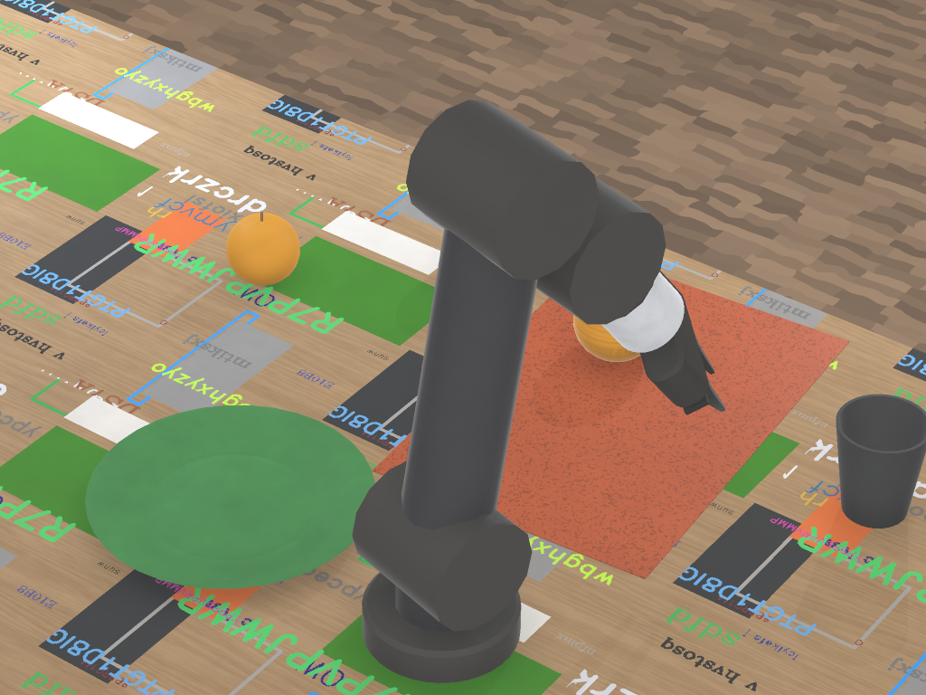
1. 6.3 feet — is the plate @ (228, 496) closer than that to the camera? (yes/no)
no
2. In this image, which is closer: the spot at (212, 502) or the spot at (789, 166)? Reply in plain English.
The spot at (212, 502) is the nearer one.
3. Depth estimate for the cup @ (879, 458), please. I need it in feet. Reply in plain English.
I'd say 8.2 feet.
